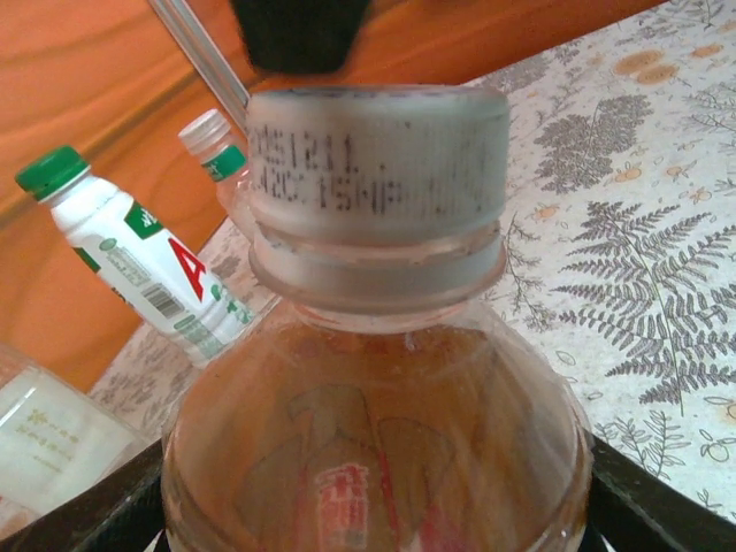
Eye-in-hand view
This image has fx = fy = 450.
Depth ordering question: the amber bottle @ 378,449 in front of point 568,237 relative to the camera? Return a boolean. true
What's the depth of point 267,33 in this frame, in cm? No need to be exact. 7 centimeters
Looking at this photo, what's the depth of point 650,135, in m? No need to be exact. 0.32 meters
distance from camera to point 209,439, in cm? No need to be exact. 6 centimeters
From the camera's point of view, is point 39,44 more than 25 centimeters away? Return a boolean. true
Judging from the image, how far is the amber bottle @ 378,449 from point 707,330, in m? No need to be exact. 0.21 meters
